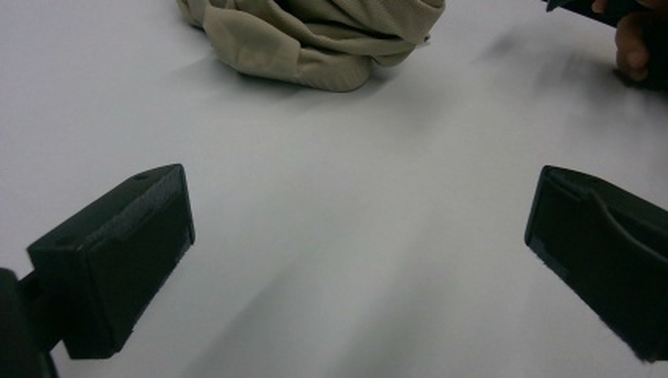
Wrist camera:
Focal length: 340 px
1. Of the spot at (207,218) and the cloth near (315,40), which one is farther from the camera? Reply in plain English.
The cloth near (315,40) is the farther one.
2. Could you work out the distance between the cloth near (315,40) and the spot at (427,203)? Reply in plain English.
Looks like 10.6 cm.
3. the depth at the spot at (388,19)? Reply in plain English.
Somewhere near 17.8 cm.
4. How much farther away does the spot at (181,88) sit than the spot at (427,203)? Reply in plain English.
2.9 cm behind.
